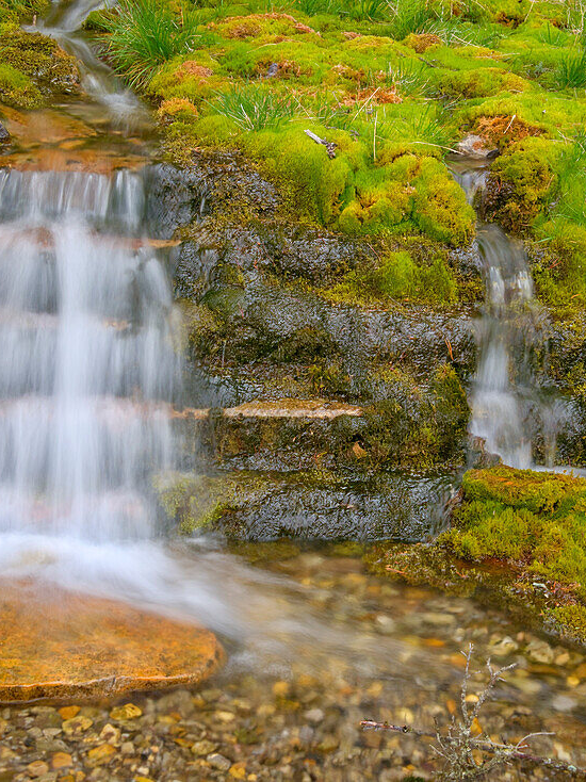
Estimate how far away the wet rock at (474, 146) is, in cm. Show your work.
Edges: (455, 144), (497, 153)
Physical size ≈ 40.0 cm
Size in pixels = √((497 − 455)² + (153 − 144)²) = 43 px
Focal length ≈ 690 px
Depth = focal length × physical size ÷ size in pixels = 690 × 40.0 ÷ 43 = 641.9 cm
